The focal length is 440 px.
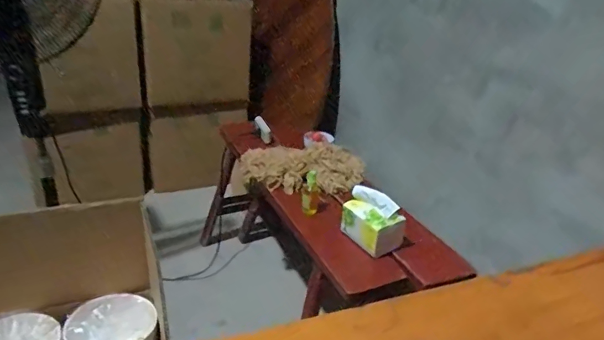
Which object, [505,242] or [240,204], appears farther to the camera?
[240,204]

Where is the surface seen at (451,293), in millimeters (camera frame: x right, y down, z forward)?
(213, 176, 631)

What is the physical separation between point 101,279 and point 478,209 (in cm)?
98.1

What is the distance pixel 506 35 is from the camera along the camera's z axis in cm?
114.2

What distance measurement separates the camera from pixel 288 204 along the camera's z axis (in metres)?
1.266

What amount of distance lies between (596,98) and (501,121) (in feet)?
0.875

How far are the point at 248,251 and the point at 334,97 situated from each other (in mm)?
693

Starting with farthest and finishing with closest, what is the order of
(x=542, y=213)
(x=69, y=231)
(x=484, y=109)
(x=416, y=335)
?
(x=484, y=109) > (x=542, y=213) > (x=69, y=231) > (x=416, y=335)

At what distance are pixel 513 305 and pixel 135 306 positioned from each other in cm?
69.2

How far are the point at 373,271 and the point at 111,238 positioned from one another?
59.4 centimetres

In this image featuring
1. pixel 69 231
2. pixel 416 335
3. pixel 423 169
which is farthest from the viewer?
pixel 423 169

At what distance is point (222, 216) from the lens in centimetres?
181.4

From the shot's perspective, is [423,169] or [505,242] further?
[423,169]

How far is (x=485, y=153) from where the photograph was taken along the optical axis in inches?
48.82

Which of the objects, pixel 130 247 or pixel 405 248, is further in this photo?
pixel 405 248

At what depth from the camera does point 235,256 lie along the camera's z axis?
1.733 metres

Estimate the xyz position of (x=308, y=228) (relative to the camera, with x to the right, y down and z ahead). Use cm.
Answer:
(1.7, 16.0, 120.2)

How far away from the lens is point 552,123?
1018 mm

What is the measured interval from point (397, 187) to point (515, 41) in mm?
611

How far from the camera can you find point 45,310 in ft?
3.081

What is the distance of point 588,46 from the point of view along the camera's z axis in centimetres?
92.0

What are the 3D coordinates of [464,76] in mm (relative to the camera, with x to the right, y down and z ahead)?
(479, -276, 1304)

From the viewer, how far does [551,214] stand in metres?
1.034
